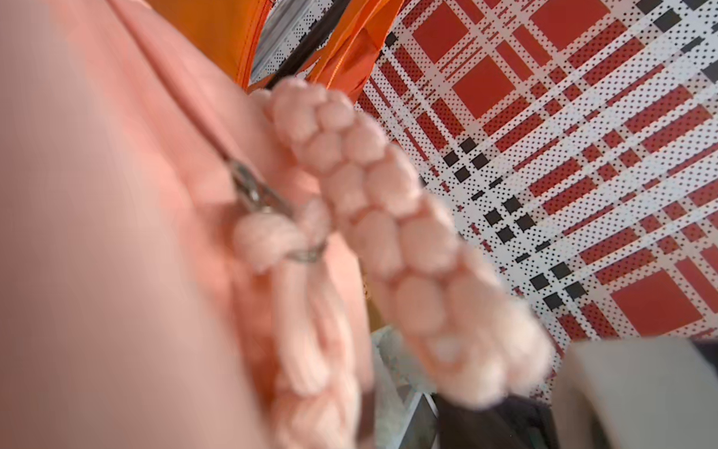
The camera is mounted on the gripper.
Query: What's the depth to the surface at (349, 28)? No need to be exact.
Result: ~12 in
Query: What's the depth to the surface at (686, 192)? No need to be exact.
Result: ~21 in
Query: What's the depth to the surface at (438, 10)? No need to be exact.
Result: ~25 in
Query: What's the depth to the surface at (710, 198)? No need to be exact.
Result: ~21 in
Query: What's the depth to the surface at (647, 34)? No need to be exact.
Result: ~21 in
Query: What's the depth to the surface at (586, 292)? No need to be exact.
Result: ~24 in
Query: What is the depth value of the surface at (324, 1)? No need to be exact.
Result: ~29 in
